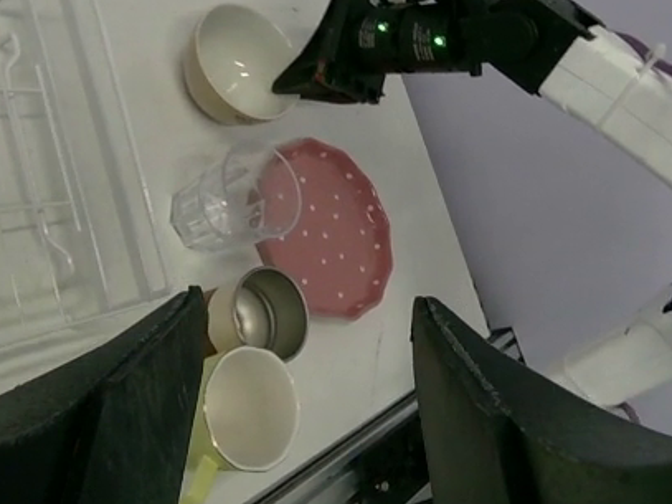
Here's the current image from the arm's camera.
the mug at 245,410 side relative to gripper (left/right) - left
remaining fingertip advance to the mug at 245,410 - 11.6 cm
